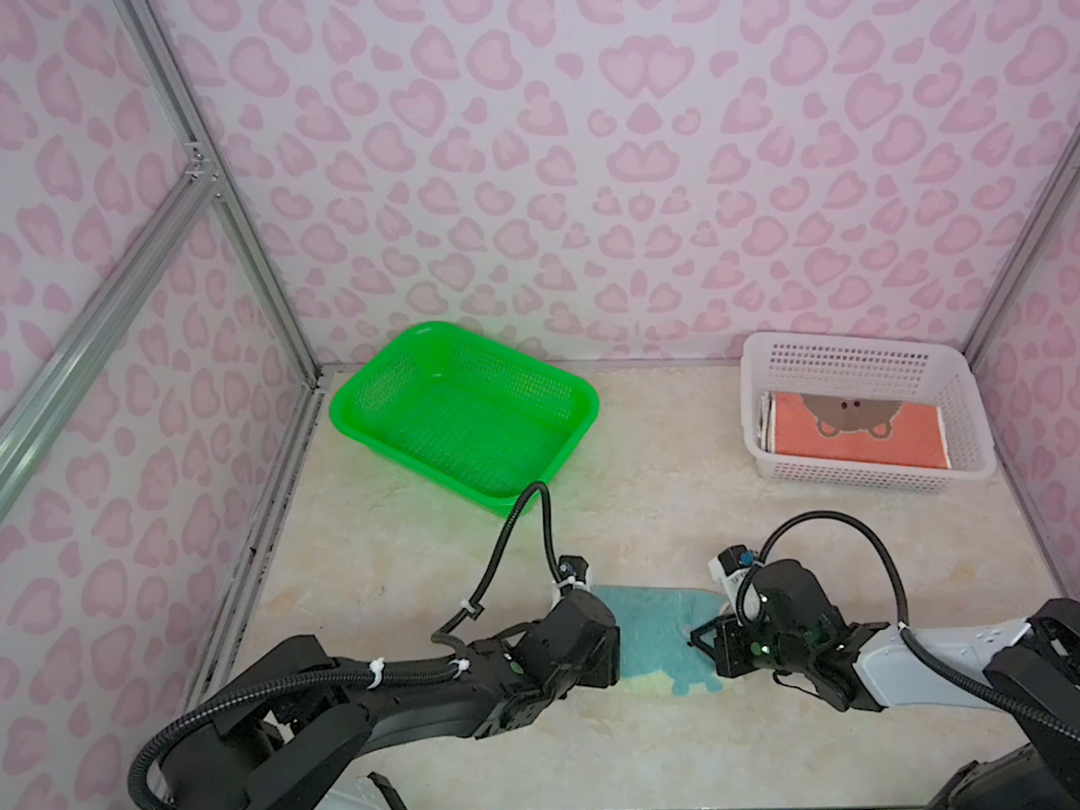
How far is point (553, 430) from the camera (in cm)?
112.2
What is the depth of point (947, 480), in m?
0.986
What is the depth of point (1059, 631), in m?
0.494
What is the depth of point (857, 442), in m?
1.053
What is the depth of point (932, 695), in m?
0.577
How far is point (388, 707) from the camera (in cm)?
49.6
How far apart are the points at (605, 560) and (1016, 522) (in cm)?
61.6
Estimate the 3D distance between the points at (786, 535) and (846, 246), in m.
0.509
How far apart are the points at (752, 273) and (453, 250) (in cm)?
48.2
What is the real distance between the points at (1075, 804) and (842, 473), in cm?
56.5
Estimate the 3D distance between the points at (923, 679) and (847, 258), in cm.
72.5
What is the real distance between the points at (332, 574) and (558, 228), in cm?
60.9
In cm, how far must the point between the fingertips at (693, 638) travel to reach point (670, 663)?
5.2
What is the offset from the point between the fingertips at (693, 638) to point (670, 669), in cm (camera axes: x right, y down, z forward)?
-3.4, 2.4, -4.5
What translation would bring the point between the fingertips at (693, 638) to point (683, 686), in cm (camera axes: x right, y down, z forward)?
-1.8, 4.3, -5.3
